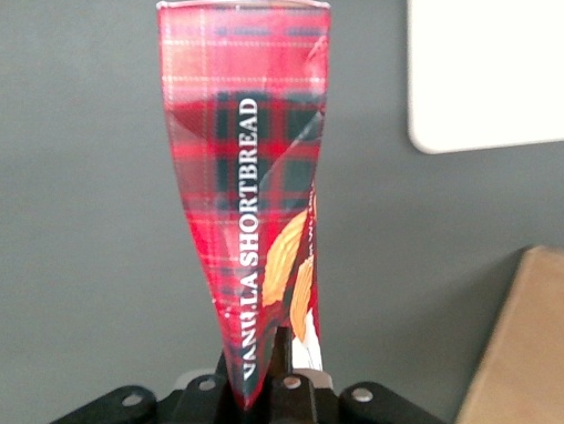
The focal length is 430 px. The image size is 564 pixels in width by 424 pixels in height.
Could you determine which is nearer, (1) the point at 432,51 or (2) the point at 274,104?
(2) the point at 274,104

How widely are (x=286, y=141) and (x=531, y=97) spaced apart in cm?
51.6

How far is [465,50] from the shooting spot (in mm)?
481

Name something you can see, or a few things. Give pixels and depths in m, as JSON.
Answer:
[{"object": "tray", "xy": [523, 41], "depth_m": 0.483}, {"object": "box", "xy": [245, 189], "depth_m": 0.101}]

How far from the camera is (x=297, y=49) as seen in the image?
94 mm

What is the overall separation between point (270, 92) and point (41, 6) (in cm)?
45.7

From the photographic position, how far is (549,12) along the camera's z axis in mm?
476

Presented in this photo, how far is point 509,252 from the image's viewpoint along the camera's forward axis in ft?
1.860

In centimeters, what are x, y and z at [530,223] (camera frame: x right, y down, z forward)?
(32.6, 1.5, 55.7)

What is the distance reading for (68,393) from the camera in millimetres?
572

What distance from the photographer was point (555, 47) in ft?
1.601

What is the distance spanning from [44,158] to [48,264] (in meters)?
0.131

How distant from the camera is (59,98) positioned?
0.466 m

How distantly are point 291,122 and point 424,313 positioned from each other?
21.49 inches

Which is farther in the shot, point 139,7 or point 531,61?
point 531,61

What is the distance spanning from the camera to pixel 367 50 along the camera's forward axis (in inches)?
18.68

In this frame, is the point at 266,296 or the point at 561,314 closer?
the point at 266,296

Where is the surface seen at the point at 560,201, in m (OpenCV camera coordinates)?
(0.362, -0.014, 0.551)
